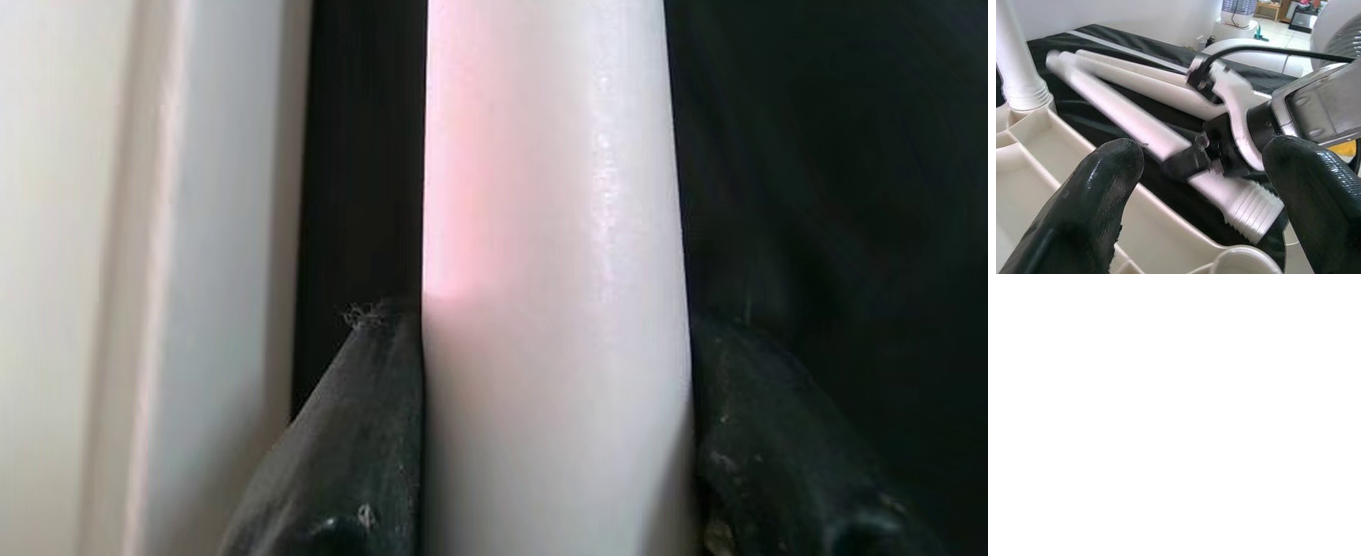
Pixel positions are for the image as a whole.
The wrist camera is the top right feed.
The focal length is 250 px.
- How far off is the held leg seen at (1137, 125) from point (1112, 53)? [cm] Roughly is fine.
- 35 cm
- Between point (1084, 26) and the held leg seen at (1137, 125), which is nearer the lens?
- The held leg seen at (1137, 125)
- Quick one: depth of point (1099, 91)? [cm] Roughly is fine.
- 34 cm
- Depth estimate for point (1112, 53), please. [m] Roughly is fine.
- 0.57 m
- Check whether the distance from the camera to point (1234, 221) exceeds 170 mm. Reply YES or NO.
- YES
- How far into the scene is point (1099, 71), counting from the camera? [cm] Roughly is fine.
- 43 cm
